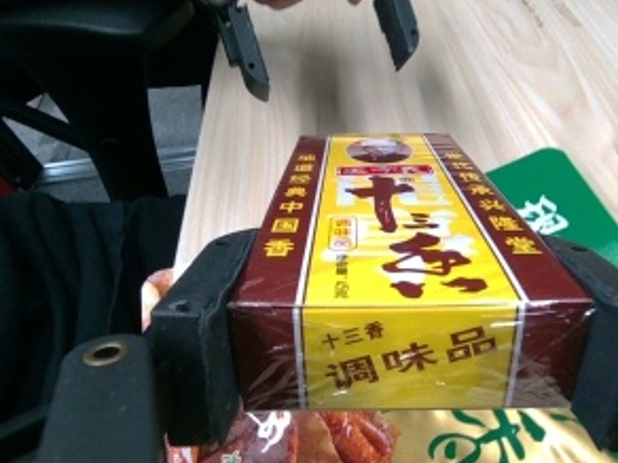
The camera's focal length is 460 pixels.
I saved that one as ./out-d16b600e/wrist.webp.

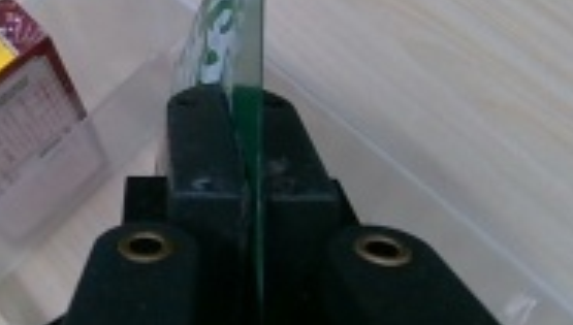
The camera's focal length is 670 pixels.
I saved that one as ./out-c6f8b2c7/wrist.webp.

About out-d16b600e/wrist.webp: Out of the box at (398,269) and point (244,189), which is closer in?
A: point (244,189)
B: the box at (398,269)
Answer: B
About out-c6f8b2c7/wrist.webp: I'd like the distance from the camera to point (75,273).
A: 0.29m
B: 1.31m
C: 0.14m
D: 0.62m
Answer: A
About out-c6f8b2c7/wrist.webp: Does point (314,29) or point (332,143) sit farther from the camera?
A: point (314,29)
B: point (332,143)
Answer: A
